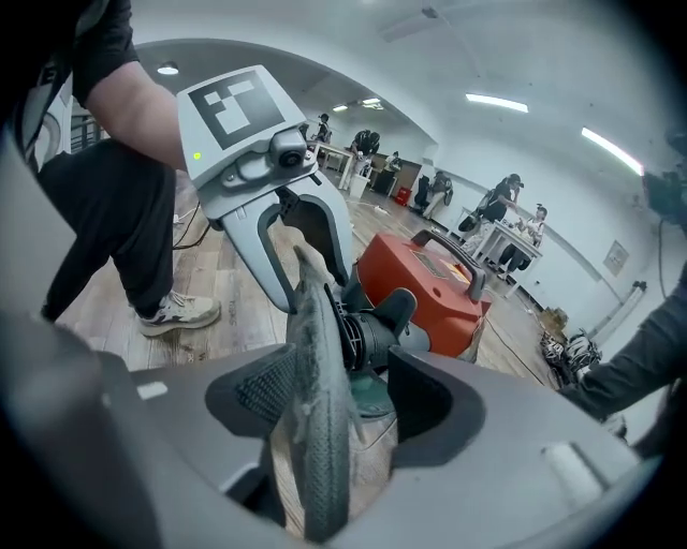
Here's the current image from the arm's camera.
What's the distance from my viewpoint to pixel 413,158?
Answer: 4.409 meters or so.
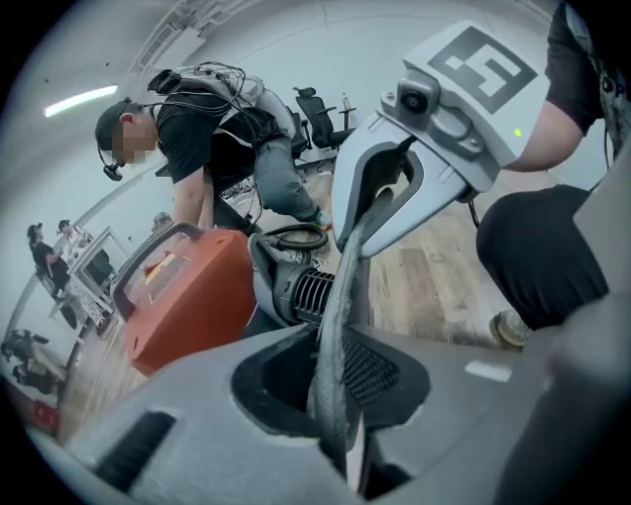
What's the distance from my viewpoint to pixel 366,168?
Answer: 0.113 meters or so.
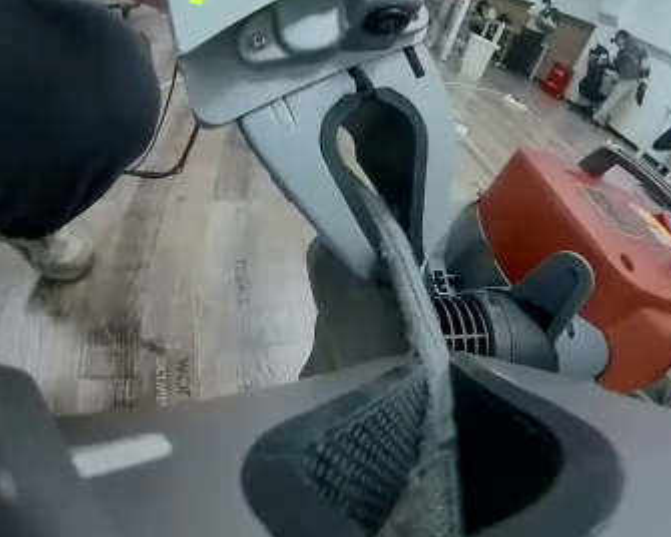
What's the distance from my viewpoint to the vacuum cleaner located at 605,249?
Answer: 0.139 meters or so.
